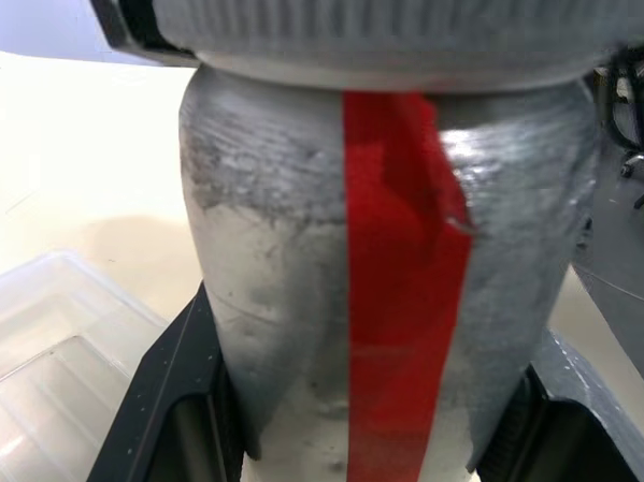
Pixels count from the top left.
Input: Give the depth of the point at x=270, y=418 relative to the camera. Round it.
Output: 6 cm
Input: Estimate depth: the point at x=55, y=409. Round it.
Output: 20 cm
Input: What's the depth of the point at x=11, y=447 in this frame? Round it.
Output: 19 cm
